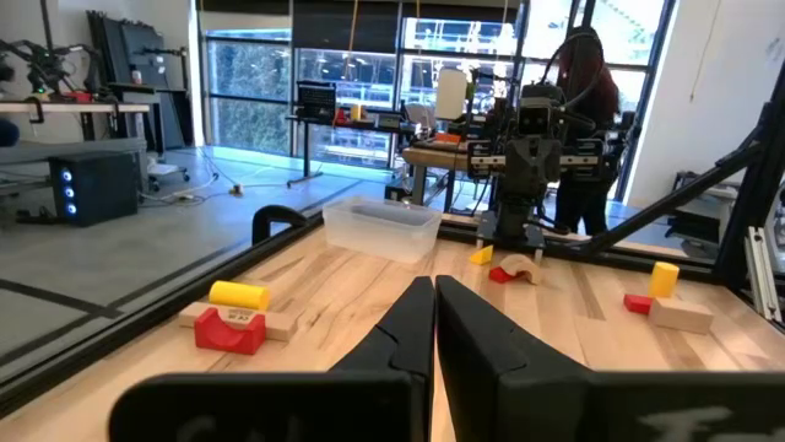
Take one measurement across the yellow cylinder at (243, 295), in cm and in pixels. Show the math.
Physical size ≈ 6.7 cm
Edges: (210, 291), (269, 299)
Size in the image = sqrt((269 - 210)^2 + (299 - 291)^2) = 60 px
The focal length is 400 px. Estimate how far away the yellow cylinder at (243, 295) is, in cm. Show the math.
Depth = focal length * physical size / size in the image = 400 * 6.7 / 60 = 44.7 cm
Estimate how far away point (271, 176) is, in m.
4.856
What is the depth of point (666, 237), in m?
2.447
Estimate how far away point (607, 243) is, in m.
0.702
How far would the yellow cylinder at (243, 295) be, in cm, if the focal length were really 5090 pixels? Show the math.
Depth = focal length * physical size / size in the image = 5090 * 6.7 / 60 = 568.4 cm
